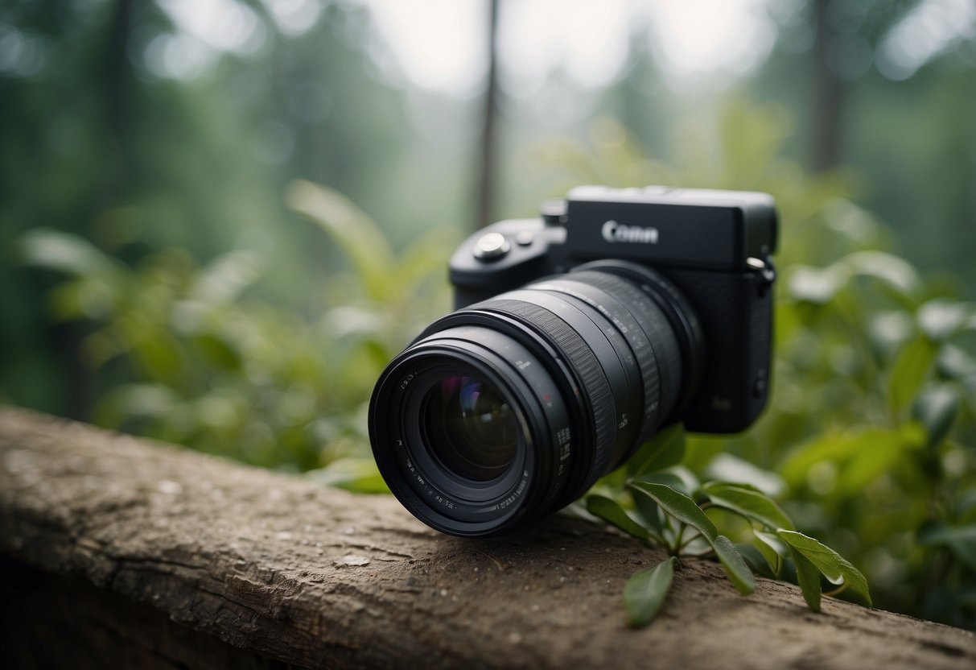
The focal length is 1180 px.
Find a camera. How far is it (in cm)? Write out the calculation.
Pixel: (577, 351)
Edges: (386, 480), (776, 219)
Apparent span = √((776 - 386)² + (480 - 219)²) = 469 px
True span ≈ 17.1 cm
Depth = focal length × true span / apparent span = 1180 × 17.1 / 469 = 43.0 cm
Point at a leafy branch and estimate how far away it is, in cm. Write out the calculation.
Pixel: (694, 527)
Edges: (590, 494), (870, 594)
Apparent span = √((870 - 590)² + (594 - 494)²) = 297 px
True span ≈ 10.7 cm
Depth = focal length × true span / apparent span = 1180 × 10.7 / 297 = 42.5 cm
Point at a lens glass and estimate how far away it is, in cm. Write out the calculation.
Pixel: (471, 428)
Edges: (443, 379), (497, 477)
Apparent span = √((497 - 443)² + (477 - 379)²) = 112 px
True span ≈ 3.9 cm
Depth = focal length × true span / apparent span = 1180 × 3.9 / 112 = 41.1 cm
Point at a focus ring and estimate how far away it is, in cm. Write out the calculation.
Pixel: (578, 364)
Edges: (519, 299), (615, 436)
Apparent span = √((615 - 519)² + (436 - 299)²) = 167 px
True span ≈ 5.7 cm
Depth = focal length × true span / apparent span = 1180 × 5.7 / 167 = 40.3 cm
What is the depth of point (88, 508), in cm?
49.6
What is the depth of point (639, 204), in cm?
49.7
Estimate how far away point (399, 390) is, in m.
0.411
